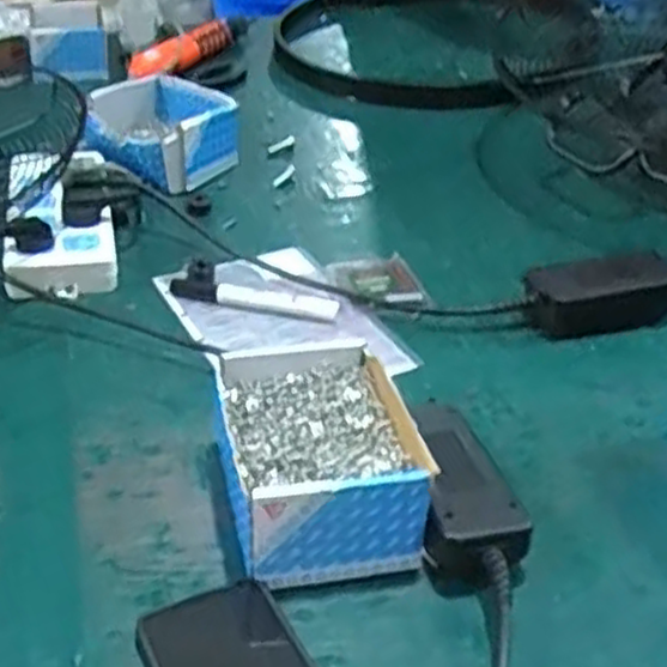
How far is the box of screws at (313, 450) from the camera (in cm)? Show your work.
Opposite edges: (325, 344), (325, 584)
True size ≈ 14.9 cm
Apparent size = 584 − 344 = 240 px
Focal length ≈ 910 px
Depth = focal length × true size ÷ apparent size = 910 × 14.9 ÷ 240 = 56.5 cm
